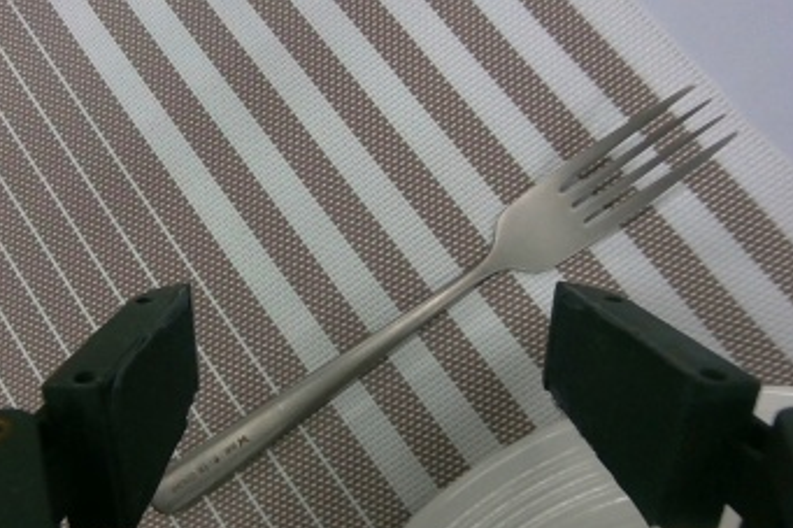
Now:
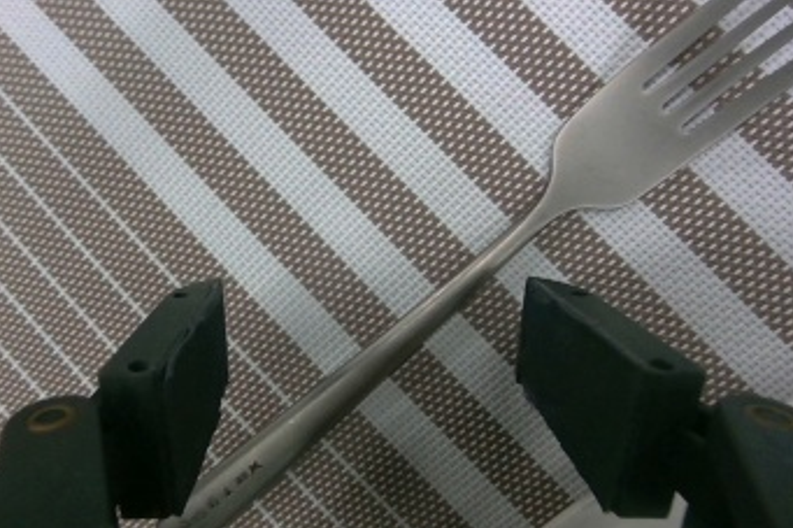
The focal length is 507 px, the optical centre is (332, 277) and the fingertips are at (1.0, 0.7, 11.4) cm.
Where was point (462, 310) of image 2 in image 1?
[420, 334]
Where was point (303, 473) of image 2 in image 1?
[280, 453]
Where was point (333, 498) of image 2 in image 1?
[301, 477]
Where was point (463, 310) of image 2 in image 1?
[422, 334]
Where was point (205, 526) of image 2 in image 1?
[193, 489]
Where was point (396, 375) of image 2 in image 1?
[365, 380]
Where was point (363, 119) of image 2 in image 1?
[364, 186]
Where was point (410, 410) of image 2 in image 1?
[372, 409]
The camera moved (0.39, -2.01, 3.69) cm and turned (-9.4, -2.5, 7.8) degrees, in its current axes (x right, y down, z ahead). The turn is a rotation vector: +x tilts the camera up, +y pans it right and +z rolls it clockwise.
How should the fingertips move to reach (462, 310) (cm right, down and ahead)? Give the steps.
Match in image 1: (420, 334)
Lens distortion: small
Without the rotation = (420, 334) rotated by (9.4, 2.5, -7.8) degrees = (444, 237)
Parallax in y = 237 - 310 = -73 px
Pixels from centre = 237 - 277 = -40 px
Depth = (focal length × move down - pixels from centre × move ahead) / parallax = (507 × (-2.01) - (-40) × 3.69) / (-73) = (-1019.07 - (-147.6)) / (-73) = -871.47 / (-73) = 11.9 cm
Right of the camera = (x - centre x) × depth / focal length = (462 - 332) × 11.9 / 507 = 3.1 cm
Down from the camera = (y - centre y) × depth / focal length = (310 - 277) × 11.9 / 507 = 0.8 cm
Offset = (right, down, depth) - fingertips = (3.1, 0.8, 11.9) - (1.0, 0.7, 11.4) = (2.1, 0.1, 0.5) cm
Between the fingers? maybe
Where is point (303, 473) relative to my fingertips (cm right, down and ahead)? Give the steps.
Match in image 1: (280, 453)
Lens distortion: small
Without the rotation = (280, 453) rotated by (9.4, 2.5, -7.8) degrees = (322, 368)
Parallax in y = 368 - 473 = -105 px
Pixels from centre = 368 - 277 = 91 px
Depth = (focal length × move down - pixels from centre × move ahead) / parallax = (507 × (-2.01) - 91 × 3.69) / (-105) = (-1019.07 - 335.79) / (-105) = -1354.86 / (-105) = 12.9 cm
Right of the camera = (x - centre x) × depth / focal length = (303 - 332) × 12.9 / 507 = -0.7 cm
Down from the camera = (y - centre y) × depth / focal length = (473 - 277) × 12.9 / 507 = 5.0 cm
Offset = (right, down, depth) - fingertips = (-0.7, 5.0, 12.9) - (1.0, 0.7, 11.4) = (-1.7, 4.3, 1.5) cm
Between the fingers? no
